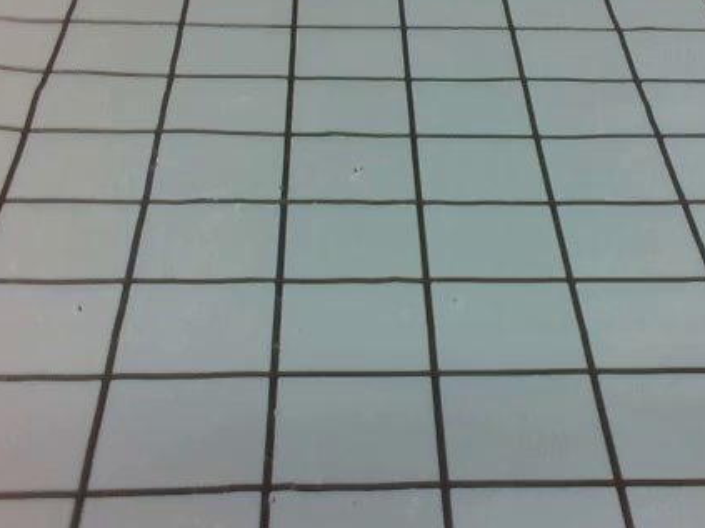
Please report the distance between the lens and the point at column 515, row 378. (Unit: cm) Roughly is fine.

32 centimetres.

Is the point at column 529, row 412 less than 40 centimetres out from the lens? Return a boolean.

True

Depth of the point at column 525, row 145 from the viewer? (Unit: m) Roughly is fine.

0.41 metres.

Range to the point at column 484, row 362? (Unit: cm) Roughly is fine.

33 centimetres.

